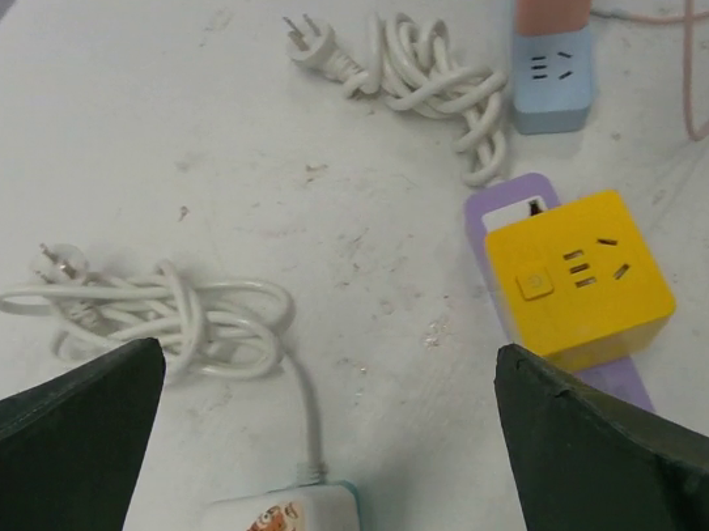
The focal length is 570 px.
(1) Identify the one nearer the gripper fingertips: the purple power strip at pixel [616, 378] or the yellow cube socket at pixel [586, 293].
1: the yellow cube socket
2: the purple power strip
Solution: 1
